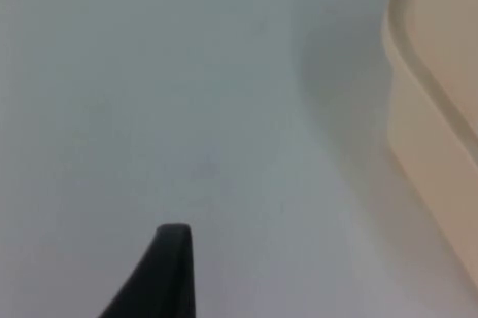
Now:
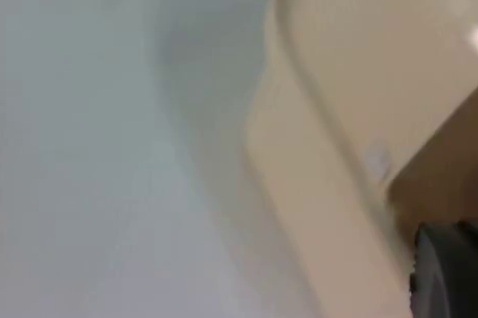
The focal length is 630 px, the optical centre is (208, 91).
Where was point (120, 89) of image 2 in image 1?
[270, 104]
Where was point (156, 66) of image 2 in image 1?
[301, 82]
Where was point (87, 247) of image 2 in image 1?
[247, 239]
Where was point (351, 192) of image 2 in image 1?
[471, 165]
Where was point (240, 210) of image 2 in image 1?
[388, 206]
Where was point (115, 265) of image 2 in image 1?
[273, 254]
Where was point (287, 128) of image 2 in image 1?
[417, 119]
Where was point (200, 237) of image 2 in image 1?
[349, 230]
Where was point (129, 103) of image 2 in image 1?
[279, 116]
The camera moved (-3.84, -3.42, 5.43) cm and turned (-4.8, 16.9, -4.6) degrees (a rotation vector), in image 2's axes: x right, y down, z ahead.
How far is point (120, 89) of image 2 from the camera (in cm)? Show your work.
In image 1: (270, 104)
Lens distortion: small
Without the rotation = (270, 104) rotated by (4.8, -16.9, 4.6) degrees = (83, 48)
Disparity in y = 48 - 89 = -41 px
Pixels from centre = 48 - 91 = -43 px
Depth = (focal length * move down - pixels from centre * move ahead) / disparity = (630 * (-3.42) - (-43) * 5.43) / (-41) = (-2154.6 - (-233.49)) / (-41) = -1921.11 / (-41) = 46.9 cm
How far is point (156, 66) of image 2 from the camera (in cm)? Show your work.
In image 1: (301, 82)
Lens distortion: small
Without the rotation = (301, 82) rotated by (4.8, -16.9, 4.6) degrees = (116, 29)
Disparity in x = 116 - 156 = -40 px
Pixels from centre = 116 - 208 = -92 px
Depth = (focal length * move right - pixels from centre * move ahead) / disparity = (630 * (-3.84) - (-92) * 5.43) / (-40) = (-2419.2 - (-499.56)) / (-40) = -1919.64 / (-40) = 48.0 cm
